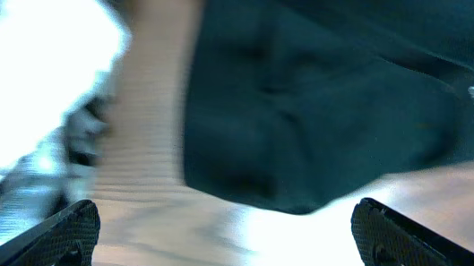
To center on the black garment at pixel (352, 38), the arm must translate right.
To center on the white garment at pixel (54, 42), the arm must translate left.
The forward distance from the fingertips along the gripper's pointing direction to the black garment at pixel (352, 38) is 11.8 cm.
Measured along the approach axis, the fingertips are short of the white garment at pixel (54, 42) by 7.8 cm.
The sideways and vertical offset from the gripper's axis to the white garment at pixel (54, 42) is 8.8 cm to the left and 3.9 cm up.
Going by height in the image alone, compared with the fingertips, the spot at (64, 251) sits lower.
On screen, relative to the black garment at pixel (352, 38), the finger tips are lower.
